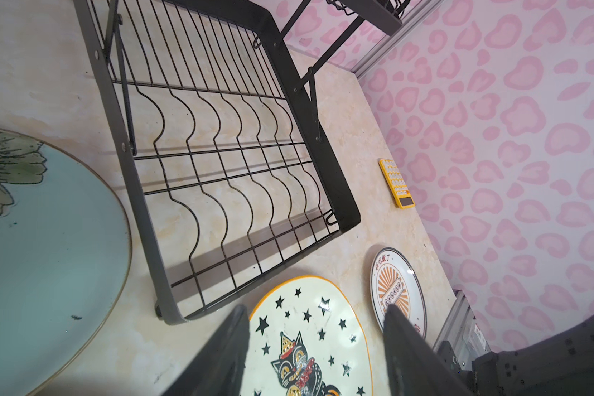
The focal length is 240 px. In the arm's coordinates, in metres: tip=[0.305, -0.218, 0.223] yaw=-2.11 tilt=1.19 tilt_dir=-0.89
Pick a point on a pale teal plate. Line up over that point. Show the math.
Pale teal plate: at (47, 245)
Going straight down, the gripper lands at: (166, 342)
Gap right in the picture: about -0.113 m
Gap up in the picture: about 0.064 m
Picture right, in the arm's axes = (cos(yaw), sin(yaw)) = (cos(-2.11), sin(-2.11)) = (-0.513, -0.858)
Picture up, in the arm's axes = (-sin(yaw), cos(yaw)) = (0.858, -0.513)
Move = gap right * picture right + gap up * picture up = -0.113 * (-0.513, -0.858) + 0.064 * (0.858, -0.513) = (0.113, 0.064) m
New position = tip + move = (0.305, -0.218) + (0.113, 0.064) = (0.418, -0.154) m
Distance to move = sqrt(0.113^2 + 0.064^2) = 0.130 m
Lined up to begin with (within 0.02 m)? 0.130 >= 0.02, so no
